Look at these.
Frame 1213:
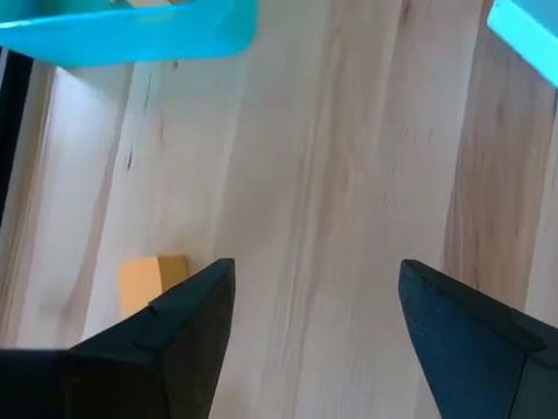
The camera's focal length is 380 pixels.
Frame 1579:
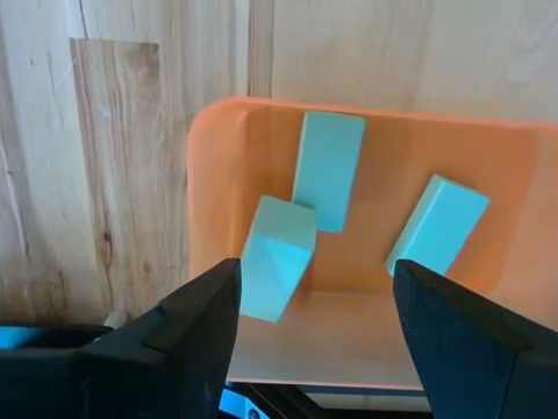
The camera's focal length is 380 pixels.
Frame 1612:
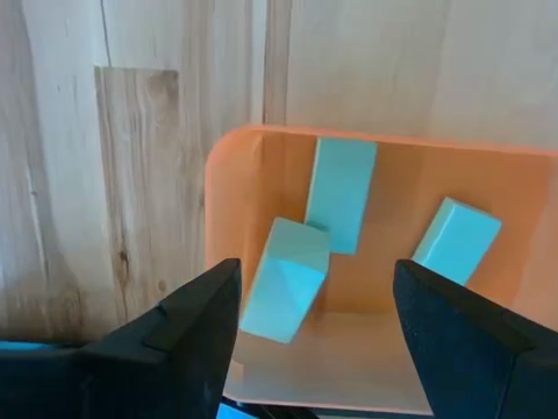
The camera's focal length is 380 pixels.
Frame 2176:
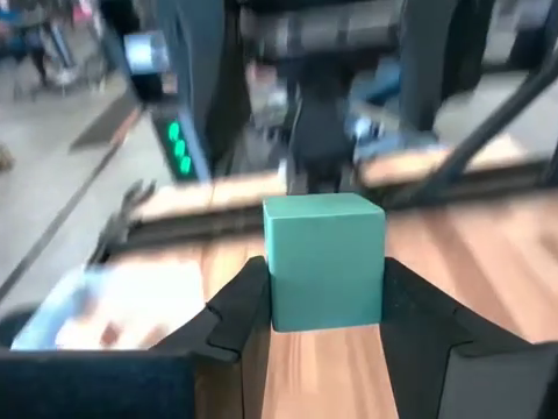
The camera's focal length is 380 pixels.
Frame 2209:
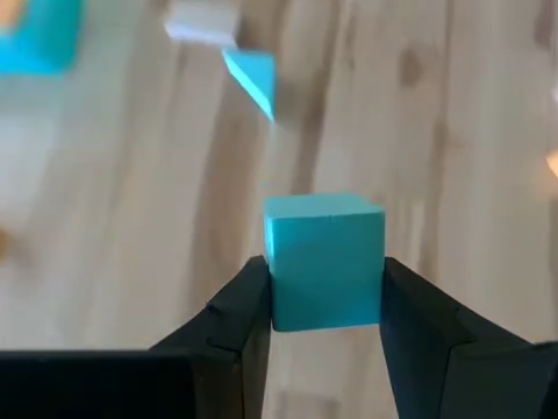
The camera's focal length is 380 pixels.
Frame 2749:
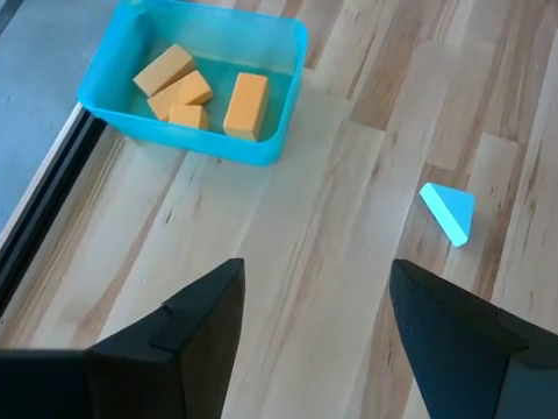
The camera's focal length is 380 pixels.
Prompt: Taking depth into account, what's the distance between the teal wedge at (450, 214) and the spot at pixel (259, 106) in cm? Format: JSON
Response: {"estimate_cm": 19.6}

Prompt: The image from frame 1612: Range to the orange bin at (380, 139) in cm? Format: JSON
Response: {"estimate_cm": 20.1}

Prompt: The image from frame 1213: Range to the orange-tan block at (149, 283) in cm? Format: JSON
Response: {"estimate_cm": 22.0}

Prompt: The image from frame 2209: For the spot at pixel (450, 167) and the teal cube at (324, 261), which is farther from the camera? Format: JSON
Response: {"estimate": "spot at pixel (450, 167)"}

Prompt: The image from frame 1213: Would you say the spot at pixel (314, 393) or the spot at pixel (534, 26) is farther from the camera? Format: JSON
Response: {"estimate": "spot at pixel (314, 393)"}

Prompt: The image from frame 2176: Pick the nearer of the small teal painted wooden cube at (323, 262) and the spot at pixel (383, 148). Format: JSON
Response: {"estimate": "small teal painted wooden cube at (323, 262)"}

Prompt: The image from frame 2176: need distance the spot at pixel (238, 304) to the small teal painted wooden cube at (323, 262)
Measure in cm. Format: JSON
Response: {"estimate_cm": 2.8}

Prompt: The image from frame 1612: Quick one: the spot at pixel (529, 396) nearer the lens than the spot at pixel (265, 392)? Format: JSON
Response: {"estimate": true}

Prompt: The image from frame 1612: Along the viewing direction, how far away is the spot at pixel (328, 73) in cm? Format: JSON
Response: {"estimate_cm": 19.4}

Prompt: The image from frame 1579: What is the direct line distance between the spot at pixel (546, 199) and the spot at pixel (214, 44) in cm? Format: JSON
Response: {"estimate_cm": 20.5}

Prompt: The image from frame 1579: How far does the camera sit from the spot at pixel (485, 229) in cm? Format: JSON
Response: {"estimate_cm": 22.0}

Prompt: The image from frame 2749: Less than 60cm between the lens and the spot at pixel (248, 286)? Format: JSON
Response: {"estimate": true}

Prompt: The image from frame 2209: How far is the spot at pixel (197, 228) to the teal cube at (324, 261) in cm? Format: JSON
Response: {"estimate_cm": 21.4}

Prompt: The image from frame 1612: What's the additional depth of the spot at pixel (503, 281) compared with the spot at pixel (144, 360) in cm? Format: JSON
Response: {"estimate_cm": 17.2}

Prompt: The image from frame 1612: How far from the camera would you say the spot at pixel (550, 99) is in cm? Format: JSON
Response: {"estimate_cm": 19.3}

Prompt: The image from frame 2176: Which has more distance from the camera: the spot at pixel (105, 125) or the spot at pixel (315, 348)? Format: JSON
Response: {"estimate": "spot at pixel (105, 125)"}

